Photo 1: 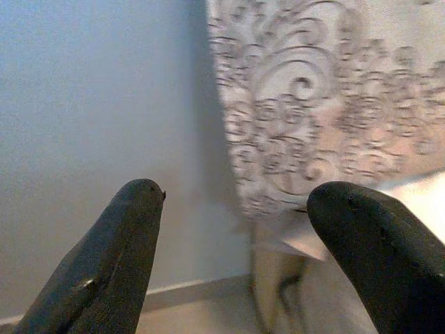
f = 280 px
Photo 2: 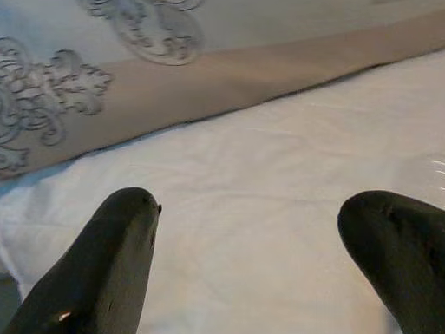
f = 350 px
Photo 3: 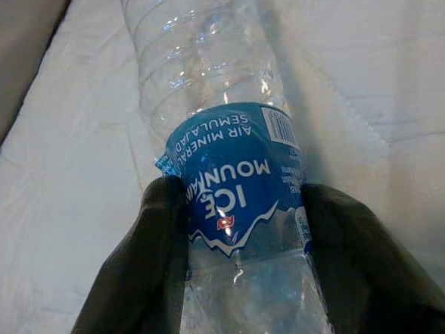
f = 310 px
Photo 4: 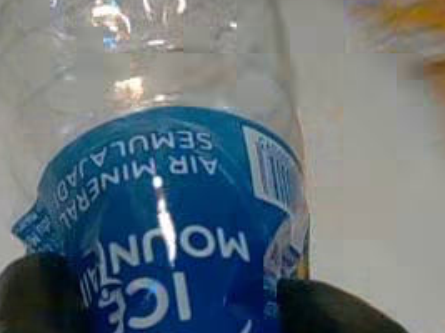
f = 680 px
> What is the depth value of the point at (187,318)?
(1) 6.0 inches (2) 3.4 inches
(2)
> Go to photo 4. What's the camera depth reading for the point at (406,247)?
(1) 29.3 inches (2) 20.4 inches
(2)
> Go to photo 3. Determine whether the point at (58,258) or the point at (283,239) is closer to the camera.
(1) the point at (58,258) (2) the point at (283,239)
(2)
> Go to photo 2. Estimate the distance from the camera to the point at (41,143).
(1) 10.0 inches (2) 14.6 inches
(2)
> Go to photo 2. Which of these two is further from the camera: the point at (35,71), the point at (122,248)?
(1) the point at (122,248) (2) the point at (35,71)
(2)
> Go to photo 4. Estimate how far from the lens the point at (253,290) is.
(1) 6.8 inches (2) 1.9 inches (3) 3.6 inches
(3)
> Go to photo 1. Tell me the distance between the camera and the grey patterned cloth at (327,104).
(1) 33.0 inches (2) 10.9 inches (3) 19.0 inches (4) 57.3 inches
(2)
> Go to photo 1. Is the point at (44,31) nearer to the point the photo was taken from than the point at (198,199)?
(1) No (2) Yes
(2)
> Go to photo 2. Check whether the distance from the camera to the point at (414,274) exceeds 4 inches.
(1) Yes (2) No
(2)
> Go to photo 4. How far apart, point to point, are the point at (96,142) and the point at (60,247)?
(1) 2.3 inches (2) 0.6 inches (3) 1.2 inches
(2)
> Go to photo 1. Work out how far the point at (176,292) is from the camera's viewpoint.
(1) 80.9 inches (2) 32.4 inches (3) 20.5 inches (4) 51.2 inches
(2)
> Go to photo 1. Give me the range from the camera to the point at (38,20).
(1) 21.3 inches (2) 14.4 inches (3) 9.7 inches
(2)
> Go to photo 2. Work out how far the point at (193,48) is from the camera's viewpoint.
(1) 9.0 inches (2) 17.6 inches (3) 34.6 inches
(2)
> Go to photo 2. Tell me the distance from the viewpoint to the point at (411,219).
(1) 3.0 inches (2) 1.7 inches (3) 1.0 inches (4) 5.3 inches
(1)
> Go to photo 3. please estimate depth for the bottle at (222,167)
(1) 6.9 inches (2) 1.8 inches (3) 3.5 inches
(3)
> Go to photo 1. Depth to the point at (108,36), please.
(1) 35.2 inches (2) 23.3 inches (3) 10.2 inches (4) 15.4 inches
(4)
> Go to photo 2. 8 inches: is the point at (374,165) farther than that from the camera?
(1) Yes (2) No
(1)
